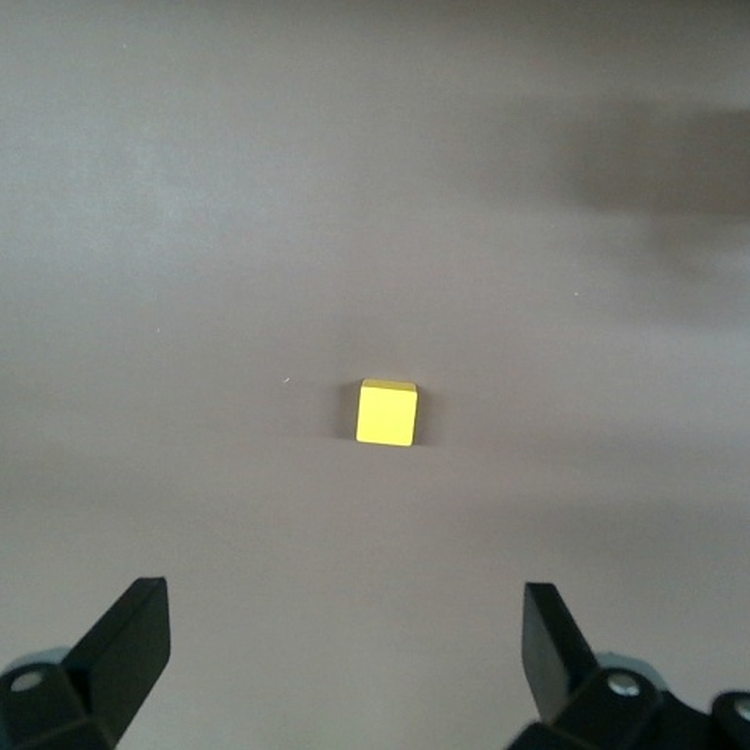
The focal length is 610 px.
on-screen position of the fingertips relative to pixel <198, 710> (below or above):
Above.
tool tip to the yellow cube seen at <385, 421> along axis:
373 mm.
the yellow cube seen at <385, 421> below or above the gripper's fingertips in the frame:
Above.
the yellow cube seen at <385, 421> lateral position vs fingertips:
Right by 9 mm.
